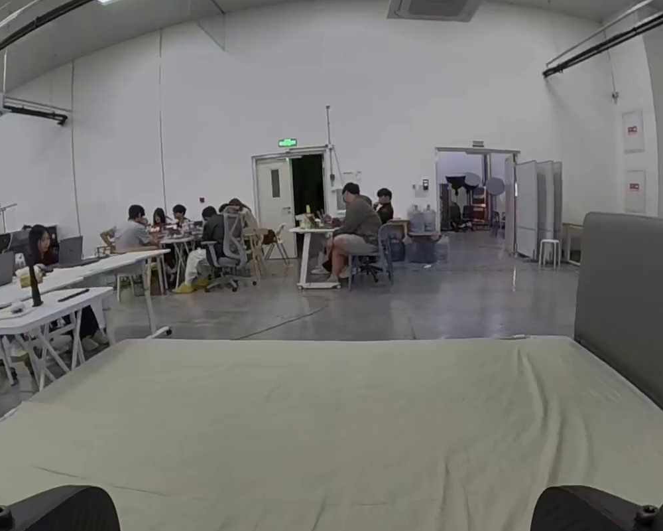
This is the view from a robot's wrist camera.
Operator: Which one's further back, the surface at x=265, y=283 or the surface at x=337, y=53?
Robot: My answer is the surface at x=337, y=53.
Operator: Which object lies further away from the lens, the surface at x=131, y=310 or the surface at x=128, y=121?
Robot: I think the surface at x=128, y=121.
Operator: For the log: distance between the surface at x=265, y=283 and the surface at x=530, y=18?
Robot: Somewhere around 737 cm.
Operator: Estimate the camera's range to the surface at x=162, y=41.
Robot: 684 cm.
